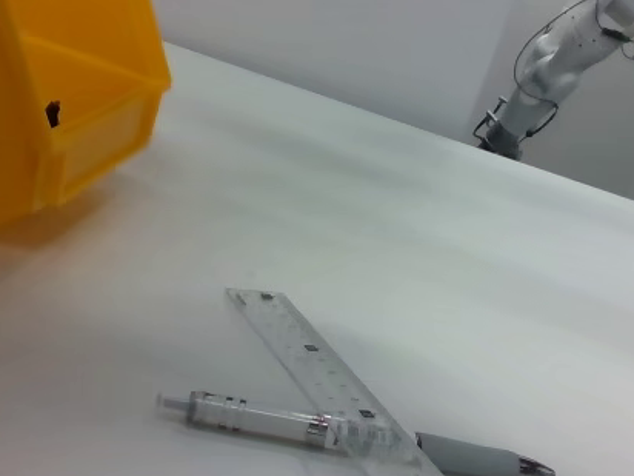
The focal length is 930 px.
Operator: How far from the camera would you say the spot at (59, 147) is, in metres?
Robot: about 0.367 m
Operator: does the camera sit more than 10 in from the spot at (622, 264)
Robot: yes
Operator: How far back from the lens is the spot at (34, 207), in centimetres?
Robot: about 37.8 cm
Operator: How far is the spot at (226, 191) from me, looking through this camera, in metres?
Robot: about 0.535 m
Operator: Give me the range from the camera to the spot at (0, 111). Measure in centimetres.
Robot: about 36.0 cm
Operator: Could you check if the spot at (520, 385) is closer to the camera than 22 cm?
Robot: no
